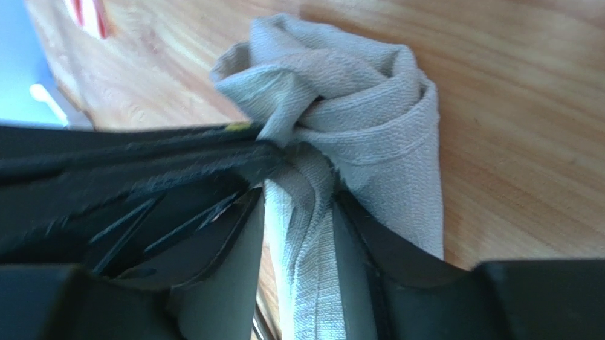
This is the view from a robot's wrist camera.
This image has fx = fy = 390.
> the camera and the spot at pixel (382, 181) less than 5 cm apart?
no
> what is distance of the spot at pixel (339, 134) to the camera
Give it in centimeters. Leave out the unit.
10.7
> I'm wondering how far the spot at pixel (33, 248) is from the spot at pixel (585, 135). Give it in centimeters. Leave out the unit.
12.7
